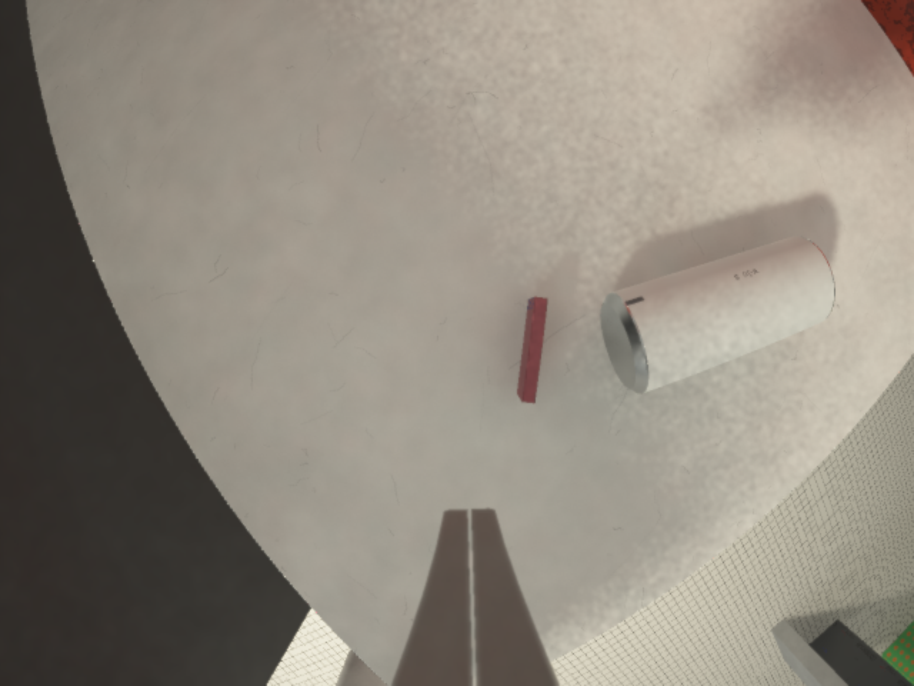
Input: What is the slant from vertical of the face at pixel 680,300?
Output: 58 deg
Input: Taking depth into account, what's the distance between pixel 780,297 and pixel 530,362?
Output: 13.4cm
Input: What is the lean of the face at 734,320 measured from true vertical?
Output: 83 deg
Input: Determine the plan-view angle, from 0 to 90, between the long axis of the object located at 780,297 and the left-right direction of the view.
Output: 17 deg
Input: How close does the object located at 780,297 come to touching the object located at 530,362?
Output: 2.9cm
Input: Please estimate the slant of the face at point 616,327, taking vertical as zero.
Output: 0 deg
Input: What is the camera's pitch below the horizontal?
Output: 87 deg
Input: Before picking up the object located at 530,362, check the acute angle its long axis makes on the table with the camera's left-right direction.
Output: 83 deg
